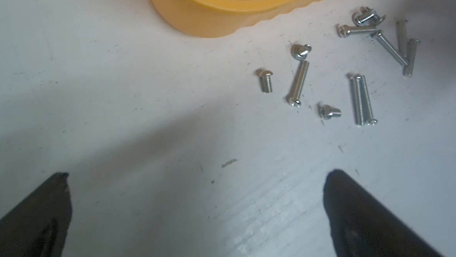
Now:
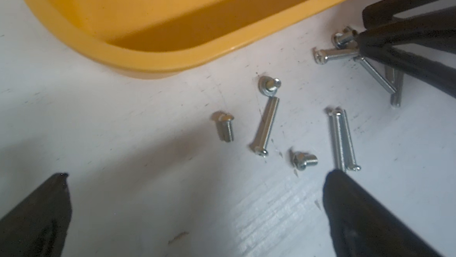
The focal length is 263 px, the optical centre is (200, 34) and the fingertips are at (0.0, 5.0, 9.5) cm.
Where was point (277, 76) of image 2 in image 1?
[307, 43]
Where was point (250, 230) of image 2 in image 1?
[284, 164]
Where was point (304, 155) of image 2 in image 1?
[330, 108]
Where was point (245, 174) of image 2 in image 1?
[281, 120]
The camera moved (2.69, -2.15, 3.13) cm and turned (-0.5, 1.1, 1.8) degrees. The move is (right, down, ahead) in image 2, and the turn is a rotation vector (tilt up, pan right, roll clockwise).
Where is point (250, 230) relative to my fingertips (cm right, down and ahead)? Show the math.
Match in image 1: (284, 164)
Lens distortion: small
With the camera's turn undone = (284, 164) rotated by (0.5, -1.1, -1.8) degrees = (282, 158)
Parallax in y = 158 − 230 = -72 px
Pixels from centre = 158 − 34 = 124 px
Depth = (focal length × move down − pixels from centre × move ahead) / parallax = (263 × (-2.15) − 124 × 3.13) / (-72) = (-565.45 − 388.12) / (-72) = -953.57 / (-72) = 13.2 cm
Right of the camera ≈ 2.6 cm
Down from the camera ≈ 9.2 cm
Offset = (right, down, depth) − fingertips = (2.6, 9.2, 13.2) − (0.0, 5.0, 9.5) = (2.6, 4.2, 3.7) cm
If I closed now, would that point be between the fingertips? no
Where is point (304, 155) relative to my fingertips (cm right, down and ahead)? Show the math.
Match in image 1: (330, 108)
Lens distortion: small
With the camera's turn undone = (330, 108) rotated by (0.5, -1.1, -1.8) degrees = (326, 101)
Parallax in y = 101 − 155 = -54 px
Pixels from centre = 101 − 34 = 67 px
Depth = (focal length × move down − pixels from centre × move ahead) / parallax = (263 × (-2.15) − 67 × 3.13) / (-54) = (-565.45 − 209.71) / (-54) = -775.16 / (-54) = 14.4 cm
Right of the camera ≈ 5.8 cm
Down from the camera ≈ 6.2 cm
Offset = (right, down, depth) − fingertips = (5.8, 6.2, 14.4) − (0.0, 5.0, 9.5) = (5.8, 1.2, 4.9) cm
If I closed now, would that point be between the fingertips? no
